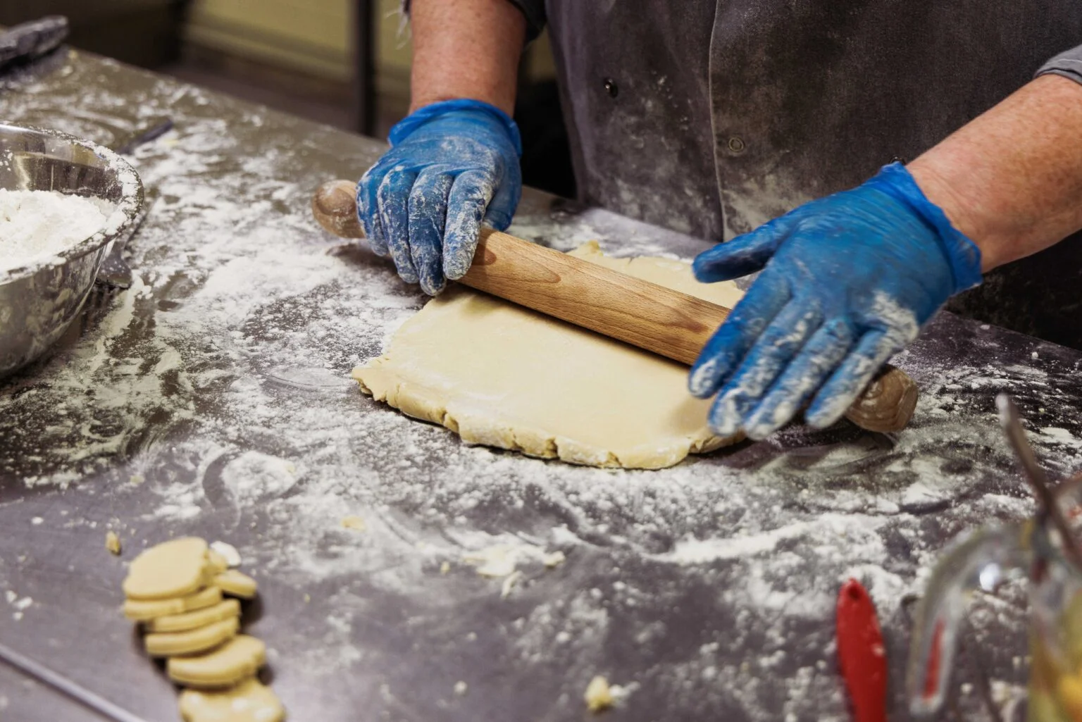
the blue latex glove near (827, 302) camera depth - 81 centimetres
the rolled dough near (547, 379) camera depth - 89 centimetres
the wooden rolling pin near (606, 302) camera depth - 90 centimetres
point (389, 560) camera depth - 77 centimetres
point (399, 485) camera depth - 82 centimetres
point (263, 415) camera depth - 87 centimetres
